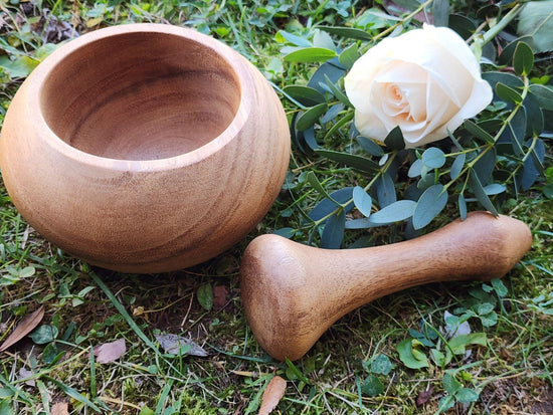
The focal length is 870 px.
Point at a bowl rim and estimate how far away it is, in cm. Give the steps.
Location: (141, 164)
Opposite edges: (26, 101), (251, 95)
Size in pixels = √((251 − 26)² + (101 − 95)²) = 225 px
Real size ≈ 11.2 cm
Depth = focal length × real size / size in pixels = 870 × 11.2 / 225 = 43.3 cm
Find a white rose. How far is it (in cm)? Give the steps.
Location: (416, 85)
Opposite edges: (350, 100), (480, 72)
Size in pixels = √((480 − 350)² + (100 − 72)²) = 133 px
Real size ≈ 6.9 cm
Depth = focal length × real size / size in pixels = 870 × 6.9 / 133 = 45.1 cm
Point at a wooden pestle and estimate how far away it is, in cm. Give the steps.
Location: (363, 276)
Opposite edges: (244, 306), (530, 234)
Size in pixels = √((530 − 244)² + (306 − 234)²) = 295 px
Real size ≈ 15.2 cm
Depth = focal length × real size / size in pixels = 870 × 15.2 / 295 = 44.8 cm
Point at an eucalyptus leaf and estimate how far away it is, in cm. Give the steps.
Location: (350, 160)
Opposite edges: (316, 151), (379, 168)
Size in pixels = √((379 − 316)² + (168 − 151)²) = 65 px
Real size ≈ 3.7 cm
Depth = focal length × real size / size in pixels = 870 × 3.7 / 65 = 49.5 cm
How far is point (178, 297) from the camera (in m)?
0.475
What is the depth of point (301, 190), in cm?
51.8
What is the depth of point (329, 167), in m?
0.533
